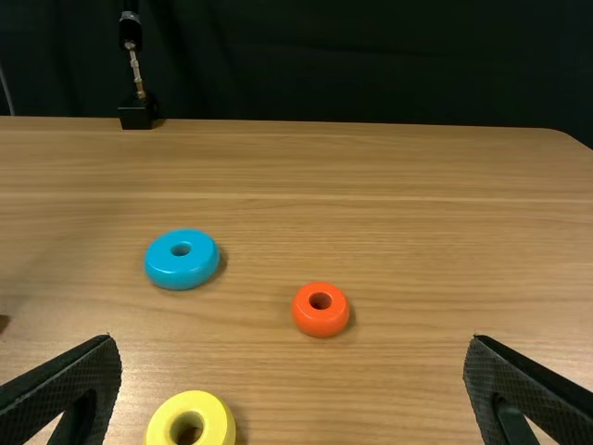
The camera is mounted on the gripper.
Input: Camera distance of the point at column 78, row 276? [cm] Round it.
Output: 31 cm
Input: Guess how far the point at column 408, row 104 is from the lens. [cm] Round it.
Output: 68 cm
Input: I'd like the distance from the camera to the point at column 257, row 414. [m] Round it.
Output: 0.22 m
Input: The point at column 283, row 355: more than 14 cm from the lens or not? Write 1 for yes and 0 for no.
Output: 1
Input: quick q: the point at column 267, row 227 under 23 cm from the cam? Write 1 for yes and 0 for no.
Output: 0
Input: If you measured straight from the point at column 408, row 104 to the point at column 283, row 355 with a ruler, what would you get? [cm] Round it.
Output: 58 cm
